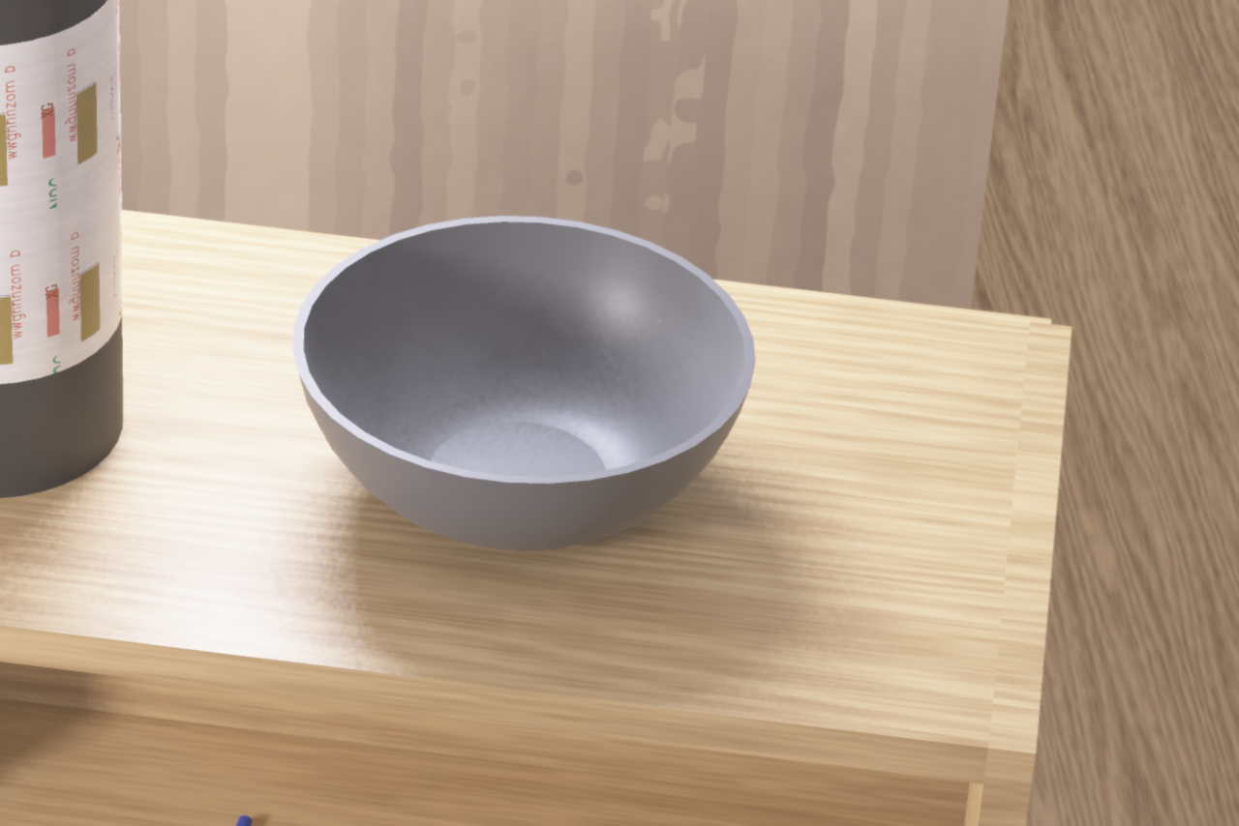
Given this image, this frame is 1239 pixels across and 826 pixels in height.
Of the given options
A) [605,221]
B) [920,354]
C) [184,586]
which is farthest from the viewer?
[605,221]

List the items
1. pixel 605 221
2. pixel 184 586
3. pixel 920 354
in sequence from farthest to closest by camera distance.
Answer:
pixel 605 221 → pixel 920 354 → pixel 184 586

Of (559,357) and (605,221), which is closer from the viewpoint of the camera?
(559,357)

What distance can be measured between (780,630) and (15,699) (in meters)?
0.367

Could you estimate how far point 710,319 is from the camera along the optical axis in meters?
1.306

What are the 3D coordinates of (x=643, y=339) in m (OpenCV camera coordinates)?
(0.007, -0.022, 1.324)

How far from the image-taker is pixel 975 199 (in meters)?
2.000

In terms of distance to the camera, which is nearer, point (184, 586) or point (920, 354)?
point (184, 586)

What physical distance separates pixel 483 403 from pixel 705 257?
2.251ft

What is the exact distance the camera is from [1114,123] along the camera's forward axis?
13.229 feet

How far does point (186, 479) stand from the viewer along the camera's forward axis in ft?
4.264

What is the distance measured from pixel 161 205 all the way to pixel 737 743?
31.16 inches

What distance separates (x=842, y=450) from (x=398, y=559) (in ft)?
0.464

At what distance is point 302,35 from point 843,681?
0.746 metres

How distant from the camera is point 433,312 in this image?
4.354 feet

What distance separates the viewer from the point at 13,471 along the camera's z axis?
4.209ft

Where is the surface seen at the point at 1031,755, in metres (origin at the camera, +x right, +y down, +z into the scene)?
(0.111, 0.092, 1.221)

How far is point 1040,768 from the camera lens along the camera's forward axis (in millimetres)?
3307

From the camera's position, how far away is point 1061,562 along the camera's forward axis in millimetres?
3509

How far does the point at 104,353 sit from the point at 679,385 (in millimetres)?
166

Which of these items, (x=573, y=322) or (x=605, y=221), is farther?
(x=605, y=221)

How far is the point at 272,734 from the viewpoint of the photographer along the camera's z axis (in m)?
1.520

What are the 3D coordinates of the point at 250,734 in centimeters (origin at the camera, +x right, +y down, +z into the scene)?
(-12.4, 10.8, 151.9)
